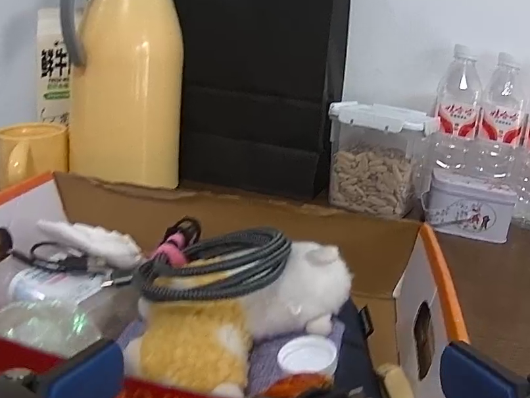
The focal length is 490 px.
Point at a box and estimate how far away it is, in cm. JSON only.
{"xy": [463, 206], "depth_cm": 54.8}
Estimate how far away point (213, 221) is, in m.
0.395
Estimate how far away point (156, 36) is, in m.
0.509
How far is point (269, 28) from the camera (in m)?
0.577
